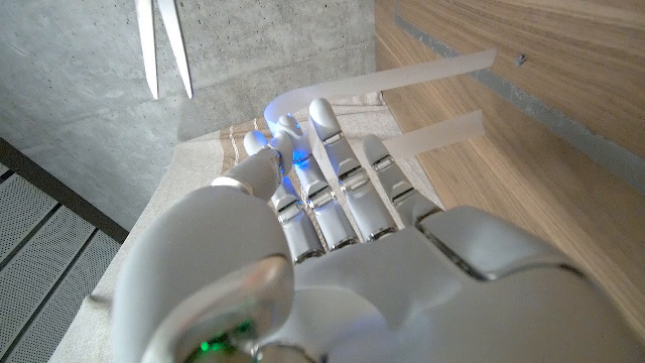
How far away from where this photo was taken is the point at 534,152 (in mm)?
238

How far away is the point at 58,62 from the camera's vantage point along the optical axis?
0.762 metres

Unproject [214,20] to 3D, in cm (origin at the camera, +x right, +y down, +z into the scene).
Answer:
(-33.3, -49.2, 72.3)

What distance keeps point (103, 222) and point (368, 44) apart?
1.553 metres

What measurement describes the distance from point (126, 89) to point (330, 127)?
1050mm

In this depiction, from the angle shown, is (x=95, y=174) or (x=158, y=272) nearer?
(x=158, y=272)

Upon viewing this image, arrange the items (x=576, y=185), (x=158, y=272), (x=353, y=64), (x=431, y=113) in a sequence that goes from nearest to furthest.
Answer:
(x=158, y=272) < (x=576, y=185) < (x=431, y=113) < (x=353, y=64)

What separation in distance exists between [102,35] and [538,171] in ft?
3.723

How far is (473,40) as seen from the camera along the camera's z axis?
29.9 cm

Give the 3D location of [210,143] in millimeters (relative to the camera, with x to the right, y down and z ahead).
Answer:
(-436, -160, 909)

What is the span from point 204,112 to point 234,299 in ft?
3.359

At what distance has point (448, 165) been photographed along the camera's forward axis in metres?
0.425

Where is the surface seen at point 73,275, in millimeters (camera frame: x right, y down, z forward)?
(-1151, 385, 1055)

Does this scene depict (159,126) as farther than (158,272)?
Yes

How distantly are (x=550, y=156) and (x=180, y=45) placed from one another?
0.318m

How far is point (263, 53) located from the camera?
795mm

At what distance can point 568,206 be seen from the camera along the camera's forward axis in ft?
0.694

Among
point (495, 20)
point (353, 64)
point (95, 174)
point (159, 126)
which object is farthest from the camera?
point (95, 174)

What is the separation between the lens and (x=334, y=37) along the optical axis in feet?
2.551

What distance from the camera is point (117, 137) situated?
954 mm

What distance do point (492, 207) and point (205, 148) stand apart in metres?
0.916

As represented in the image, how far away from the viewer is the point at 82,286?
1081 millimetres
